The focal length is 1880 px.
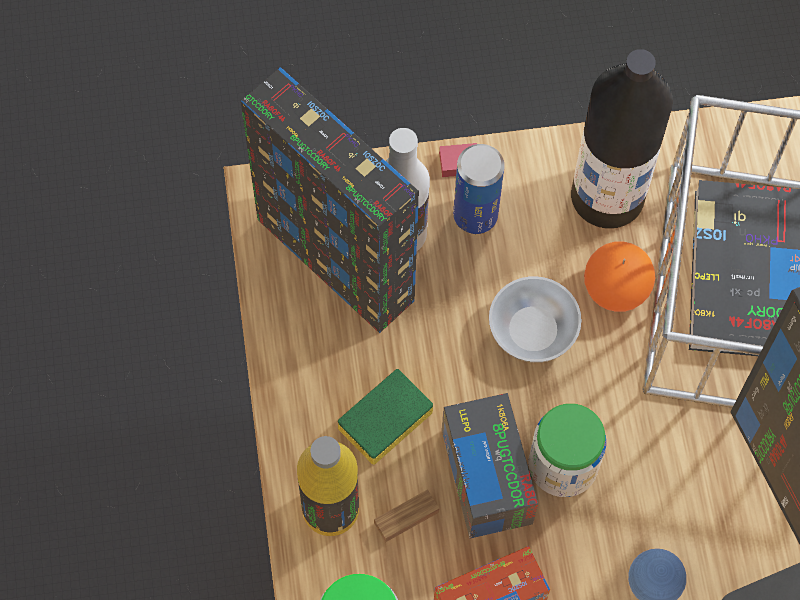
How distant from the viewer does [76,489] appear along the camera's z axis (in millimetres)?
2854

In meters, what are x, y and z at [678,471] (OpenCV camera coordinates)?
(0.310, 0.191, 2.097)

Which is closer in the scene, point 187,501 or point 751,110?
point 751,110

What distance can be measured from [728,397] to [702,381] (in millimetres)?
77

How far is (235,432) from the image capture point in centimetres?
289.2

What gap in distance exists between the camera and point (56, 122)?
310.0 cm

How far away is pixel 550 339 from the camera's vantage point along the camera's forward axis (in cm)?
215.3

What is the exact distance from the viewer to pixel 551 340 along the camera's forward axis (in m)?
2.153

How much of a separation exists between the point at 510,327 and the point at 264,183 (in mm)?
328

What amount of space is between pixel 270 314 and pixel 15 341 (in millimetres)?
904

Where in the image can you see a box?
(489,465)

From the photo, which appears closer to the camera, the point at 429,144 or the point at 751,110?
the point at 751,110

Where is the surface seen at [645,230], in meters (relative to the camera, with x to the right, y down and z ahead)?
(0.289, -0.082, 2.213)

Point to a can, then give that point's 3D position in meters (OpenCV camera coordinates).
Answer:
(478,188), at (0.087, -0.124, 2.094)

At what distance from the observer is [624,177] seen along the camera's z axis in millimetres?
2091

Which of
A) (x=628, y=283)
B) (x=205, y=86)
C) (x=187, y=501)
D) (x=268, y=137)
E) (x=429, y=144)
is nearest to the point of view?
(x=268, y=137)

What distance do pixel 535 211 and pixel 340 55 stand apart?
39.97 inches

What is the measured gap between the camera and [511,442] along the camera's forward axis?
2.026 metres

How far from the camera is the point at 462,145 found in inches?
88.00
